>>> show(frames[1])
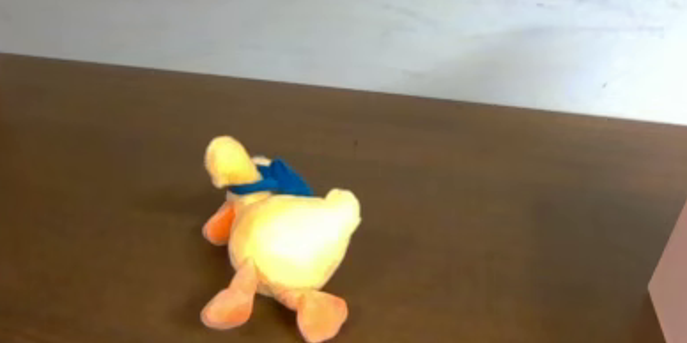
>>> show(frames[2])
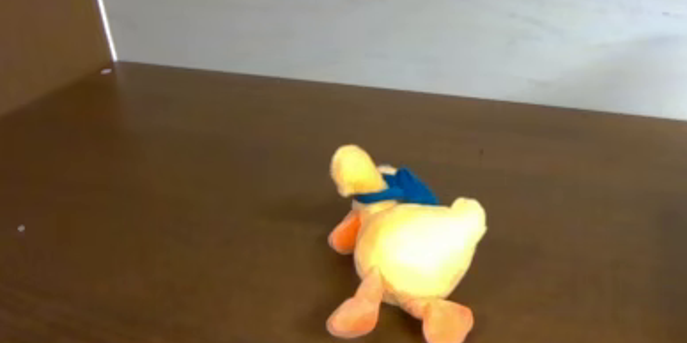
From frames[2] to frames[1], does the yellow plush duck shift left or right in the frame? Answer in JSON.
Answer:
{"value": "left"}
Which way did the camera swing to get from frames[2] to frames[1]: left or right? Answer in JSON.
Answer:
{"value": "right"}
